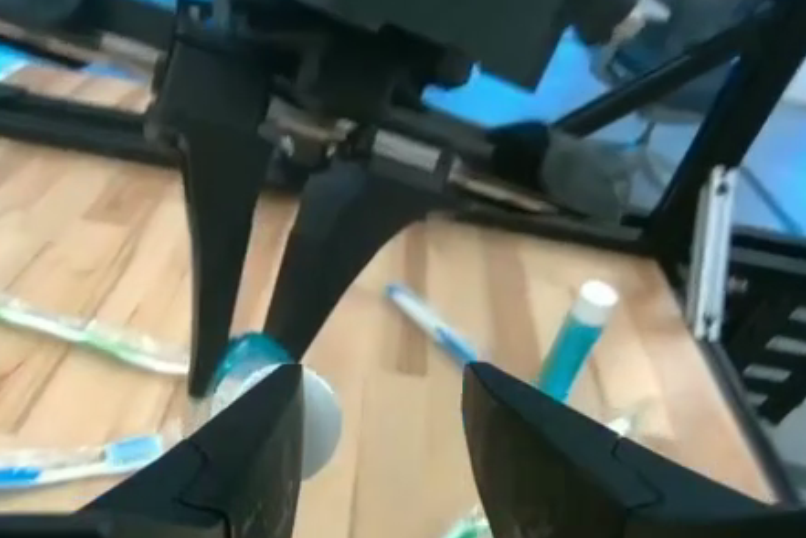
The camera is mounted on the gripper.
> Am I, at my fingertips, closer than 190 mm to the toothbrush at (413, 308)? (Y/N)
N
> Sideways adjustment for the white cap at (596, 299), in millimeters?
right: 155 mm
> Ignoring left-right and up-down, how far ahead of the fingers along the tool axis is the white cap at (596, 299), in millimeters?
251 mm
